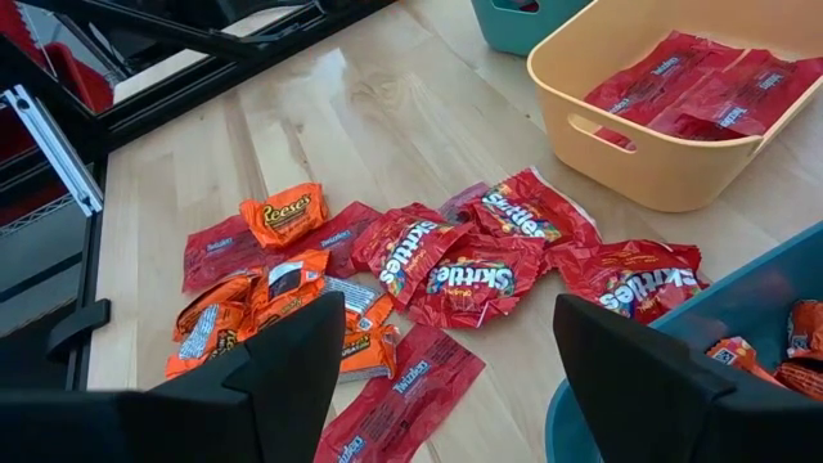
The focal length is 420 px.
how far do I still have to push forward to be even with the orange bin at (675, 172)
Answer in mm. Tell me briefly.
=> Looks like 132 mm.
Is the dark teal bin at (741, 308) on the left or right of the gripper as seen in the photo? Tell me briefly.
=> For the dark teal bin at (741, 308), it's right.
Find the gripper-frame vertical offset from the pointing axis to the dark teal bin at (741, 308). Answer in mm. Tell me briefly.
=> It's 42 mm down in the gripper's frame.
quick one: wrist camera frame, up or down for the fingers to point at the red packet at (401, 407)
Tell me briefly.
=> It's down.
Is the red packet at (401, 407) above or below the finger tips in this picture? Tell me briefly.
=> In the picture, the red packet at (401, 407) is below the finger tips.
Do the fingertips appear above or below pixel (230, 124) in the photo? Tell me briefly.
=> The fingertips appear below pixel (230, 124) in the photo.
